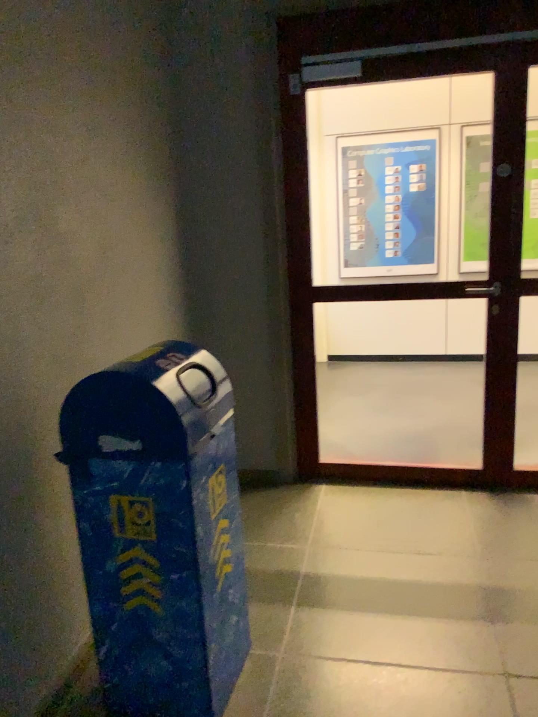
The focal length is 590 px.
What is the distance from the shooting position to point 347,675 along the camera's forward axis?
191 centimetres

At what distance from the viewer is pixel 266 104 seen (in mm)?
2916

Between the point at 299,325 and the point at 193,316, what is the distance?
0.59 m

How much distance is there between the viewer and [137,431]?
1.54 m

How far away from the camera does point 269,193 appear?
9.78 feet

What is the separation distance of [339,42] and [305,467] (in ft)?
7.16

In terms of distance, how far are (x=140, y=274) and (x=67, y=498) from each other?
106cm

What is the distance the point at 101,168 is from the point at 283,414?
5.22 ft

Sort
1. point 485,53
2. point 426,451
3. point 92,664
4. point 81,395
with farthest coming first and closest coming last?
point 426,451 > point 485,53 > point 92,664 > point 81,395

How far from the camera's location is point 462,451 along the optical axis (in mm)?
3691

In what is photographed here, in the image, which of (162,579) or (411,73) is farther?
(411,73)

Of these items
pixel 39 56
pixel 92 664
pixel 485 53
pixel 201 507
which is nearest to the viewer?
pixel 201 507

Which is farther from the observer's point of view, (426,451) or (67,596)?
(426,451)

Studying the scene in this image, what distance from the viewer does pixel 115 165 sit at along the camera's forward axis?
235cm

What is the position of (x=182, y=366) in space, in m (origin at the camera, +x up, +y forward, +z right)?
(-0.05, 1.69, -0.24)

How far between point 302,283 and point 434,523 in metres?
1.36

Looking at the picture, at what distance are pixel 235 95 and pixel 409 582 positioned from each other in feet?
7.76

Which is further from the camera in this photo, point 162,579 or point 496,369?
point 496,369

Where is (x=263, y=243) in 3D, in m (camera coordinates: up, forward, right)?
(0.55, 3.05, -0.02)

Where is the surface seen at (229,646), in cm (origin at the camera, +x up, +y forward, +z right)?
(-95, 190, -12)

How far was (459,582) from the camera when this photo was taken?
92.9 inches

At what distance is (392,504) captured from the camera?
304 cm

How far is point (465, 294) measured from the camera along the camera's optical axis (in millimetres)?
2996
